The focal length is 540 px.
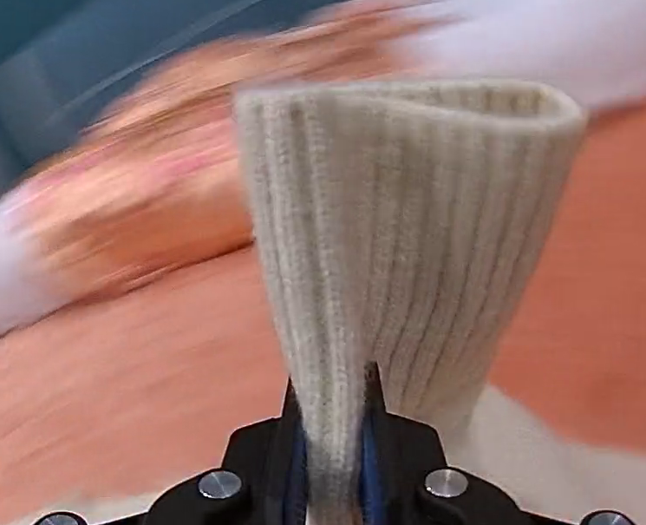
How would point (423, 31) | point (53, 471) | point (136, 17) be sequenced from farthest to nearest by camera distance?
point (136, 17) → point (423, 31) → point (53, 471)

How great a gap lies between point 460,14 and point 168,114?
1.492 ft

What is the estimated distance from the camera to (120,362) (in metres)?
0.633

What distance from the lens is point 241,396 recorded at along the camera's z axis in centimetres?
46.4

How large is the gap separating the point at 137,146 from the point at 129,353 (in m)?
0.326

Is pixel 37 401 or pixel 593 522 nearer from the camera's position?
pixel 593 522

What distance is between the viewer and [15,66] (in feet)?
5.081

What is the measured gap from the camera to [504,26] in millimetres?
582

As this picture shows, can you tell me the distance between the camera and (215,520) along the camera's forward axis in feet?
0.245

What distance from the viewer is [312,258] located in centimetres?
10.5

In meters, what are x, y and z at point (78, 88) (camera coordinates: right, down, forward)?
(-0.806, -0.561, 1.560)

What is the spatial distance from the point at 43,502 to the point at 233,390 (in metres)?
0.248

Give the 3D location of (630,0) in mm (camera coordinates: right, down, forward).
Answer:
(385, -325, 530)

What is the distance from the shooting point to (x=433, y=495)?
7.8cm

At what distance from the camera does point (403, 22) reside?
647 mm

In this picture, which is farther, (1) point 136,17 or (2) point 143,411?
(1) point 136,17

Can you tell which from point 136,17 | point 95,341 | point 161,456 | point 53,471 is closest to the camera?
point 161,456

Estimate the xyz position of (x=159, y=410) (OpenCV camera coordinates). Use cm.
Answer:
(-16.4, 14.9, 50.3)

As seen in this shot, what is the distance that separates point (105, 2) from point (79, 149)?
2.974 feet

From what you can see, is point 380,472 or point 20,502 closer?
point 380,472

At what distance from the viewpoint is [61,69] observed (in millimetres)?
1540

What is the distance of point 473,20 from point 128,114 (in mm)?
603
